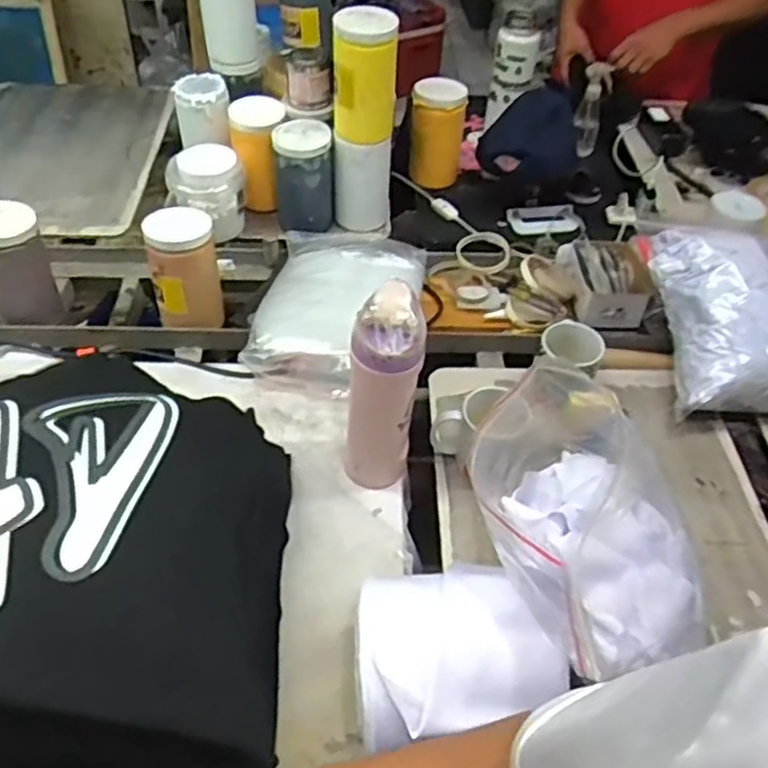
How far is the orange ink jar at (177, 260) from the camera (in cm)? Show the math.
Edges: (174, 206), (191, 328)
Physical span ≈ 17.8 cm
Apparent span = sqrt((191 - 174)^2 + (328 - 206)^2) = 123 px
Focal length ≈ 720 px
Distance from the camera = focal length * physical span / apparent span = 720 * 17.8 / 123 = 104.2 cm
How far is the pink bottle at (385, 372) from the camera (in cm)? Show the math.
Edges: (392, 280), (379, 489)
Physical span ≈ 24.1 cm
Apparent span = sqrt((392 - 379)^2 + (489 - 280)^2) = 209 px
Distance from the camera = focal length * physical span / apparent span = 720 * 24.1 / 209 = 83.0 cm
